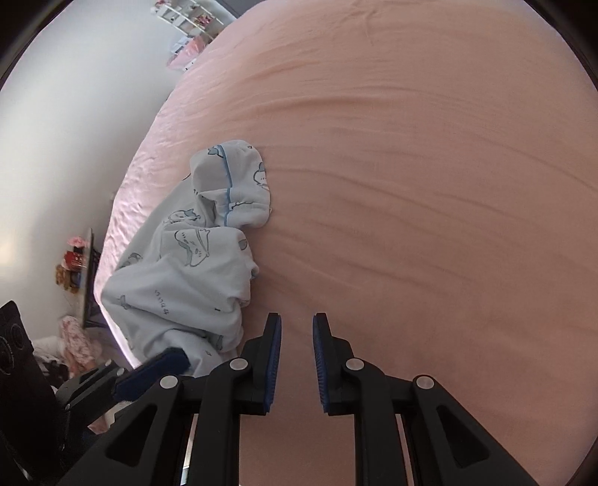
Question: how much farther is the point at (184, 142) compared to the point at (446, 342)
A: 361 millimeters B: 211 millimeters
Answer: B

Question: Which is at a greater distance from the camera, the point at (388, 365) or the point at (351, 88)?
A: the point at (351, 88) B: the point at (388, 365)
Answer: A

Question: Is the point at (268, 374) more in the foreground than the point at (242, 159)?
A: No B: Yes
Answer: B

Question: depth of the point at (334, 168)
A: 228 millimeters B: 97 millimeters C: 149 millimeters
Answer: C

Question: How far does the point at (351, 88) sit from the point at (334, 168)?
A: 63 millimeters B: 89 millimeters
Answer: B

